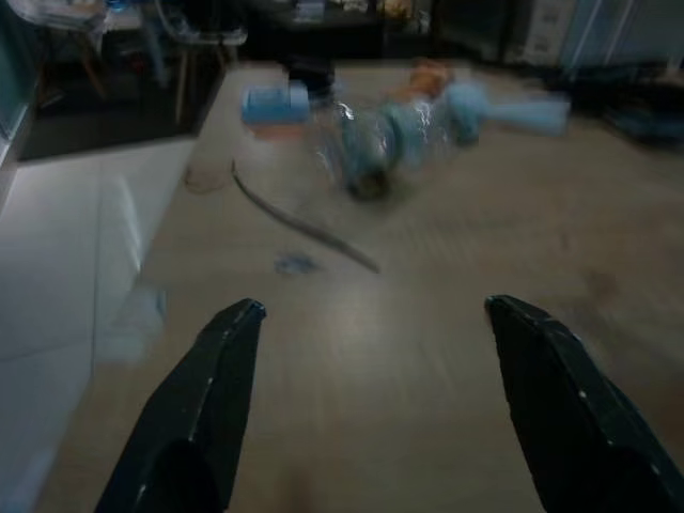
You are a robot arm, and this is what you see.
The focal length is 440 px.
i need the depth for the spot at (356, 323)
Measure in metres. 0.26 m
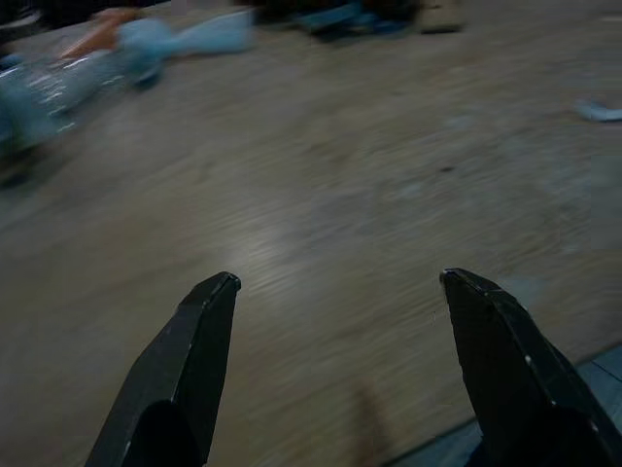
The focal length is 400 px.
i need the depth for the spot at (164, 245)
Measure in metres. 0.26 m
